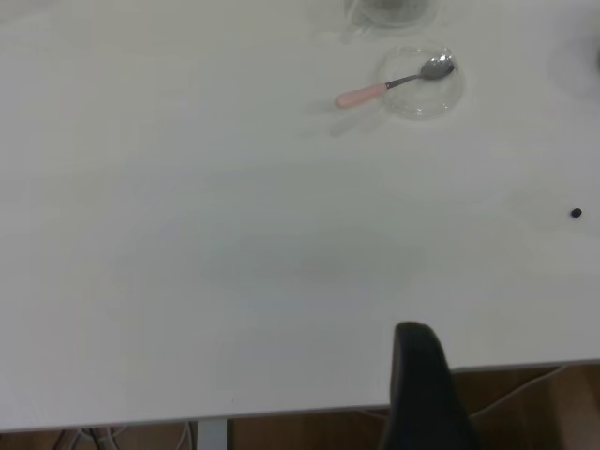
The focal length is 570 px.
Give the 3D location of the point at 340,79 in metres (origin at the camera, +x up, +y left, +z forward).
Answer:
(0.157, -0.035, 0.589)

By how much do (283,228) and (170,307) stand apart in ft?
0.394

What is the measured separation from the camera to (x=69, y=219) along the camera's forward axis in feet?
1.735

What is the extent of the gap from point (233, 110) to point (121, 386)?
0.281 metres

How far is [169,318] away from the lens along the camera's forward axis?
1.595ft

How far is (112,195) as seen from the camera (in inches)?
21.19

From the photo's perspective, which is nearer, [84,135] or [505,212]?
[505,212]

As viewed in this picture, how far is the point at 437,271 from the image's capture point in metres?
0.497

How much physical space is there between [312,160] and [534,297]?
0.232 meters

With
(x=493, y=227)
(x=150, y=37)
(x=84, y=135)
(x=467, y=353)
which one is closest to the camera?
(x=467, y=353)

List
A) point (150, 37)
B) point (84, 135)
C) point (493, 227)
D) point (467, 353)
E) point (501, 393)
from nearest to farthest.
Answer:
point (467, 353), point (493, 227), point (84, 135), point (150, 37), point (501, 393)

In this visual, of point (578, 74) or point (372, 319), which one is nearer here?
point (372, 319)

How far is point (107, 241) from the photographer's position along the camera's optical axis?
1.700 ft

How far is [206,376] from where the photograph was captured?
465mm

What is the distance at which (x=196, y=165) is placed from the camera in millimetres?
550

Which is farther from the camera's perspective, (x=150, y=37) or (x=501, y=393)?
(x=501, y=393)

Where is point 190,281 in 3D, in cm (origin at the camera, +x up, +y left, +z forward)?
(-4.3, 10.0, 49.9)

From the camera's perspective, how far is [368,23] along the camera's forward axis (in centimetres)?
62.0

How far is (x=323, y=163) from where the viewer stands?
1.793 feet

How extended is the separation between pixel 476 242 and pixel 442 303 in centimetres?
6.6

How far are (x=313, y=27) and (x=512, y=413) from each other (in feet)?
3.058

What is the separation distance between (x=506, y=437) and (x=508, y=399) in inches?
2.97

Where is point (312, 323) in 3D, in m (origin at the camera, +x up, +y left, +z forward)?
(-0.077, -0.005, 0.480)
